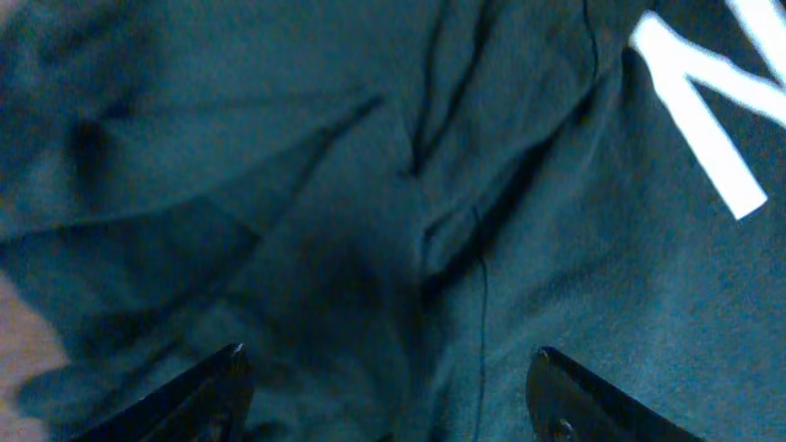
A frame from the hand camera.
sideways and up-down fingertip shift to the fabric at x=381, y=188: Left 3 millimeters and up 24 millimeters
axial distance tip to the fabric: 58 millimeters
